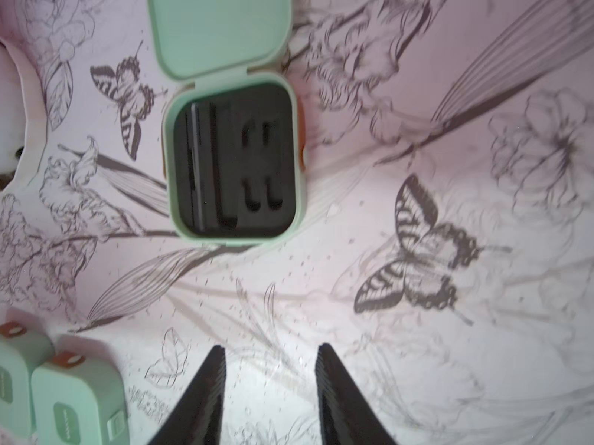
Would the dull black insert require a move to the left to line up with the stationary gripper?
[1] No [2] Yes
1
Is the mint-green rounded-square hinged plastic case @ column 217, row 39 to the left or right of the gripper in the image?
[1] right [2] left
2
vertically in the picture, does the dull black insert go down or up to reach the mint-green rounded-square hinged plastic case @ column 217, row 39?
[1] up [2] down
1
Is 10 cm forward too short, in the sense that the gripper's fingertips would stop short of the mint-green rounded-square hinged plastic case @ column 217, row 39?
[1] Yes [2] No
1
